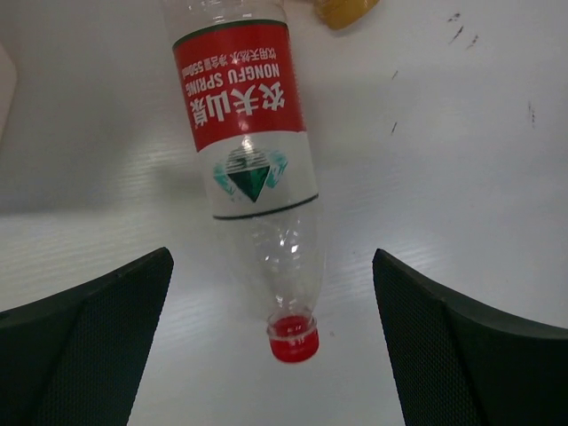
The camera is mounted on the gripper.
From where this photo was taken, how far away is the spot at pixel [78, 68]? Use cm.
approximately 20.0 cm
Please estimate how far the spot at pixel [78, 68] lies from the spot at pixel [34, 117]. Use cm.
approximately 3.8 cm
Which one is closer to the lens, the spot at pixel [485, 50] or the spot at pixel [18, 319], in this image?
the spot at pixel [18, 319]
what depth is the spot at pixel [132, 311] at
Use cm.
approximately 11.2 cm
